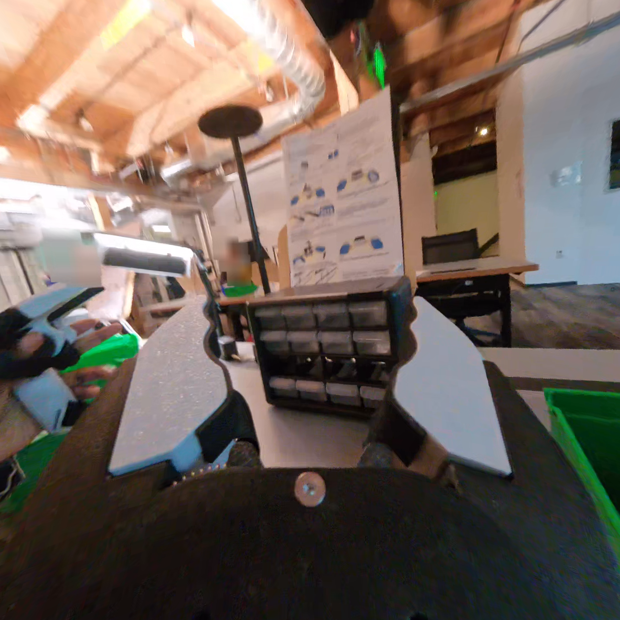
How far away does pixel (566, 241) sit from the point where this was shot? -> Approximately 3.54 metres.
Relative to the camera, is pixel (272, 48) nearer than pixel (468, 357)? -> No
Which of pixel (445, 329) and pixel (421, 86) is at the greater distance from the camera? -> Pixel (421, 86).
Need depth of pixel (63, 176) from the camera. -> Roughly 3.92 metres.
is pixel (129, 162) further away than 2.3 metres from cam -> Yes
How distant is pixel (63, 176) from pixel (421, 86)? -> Best guess: 5.77 metres.
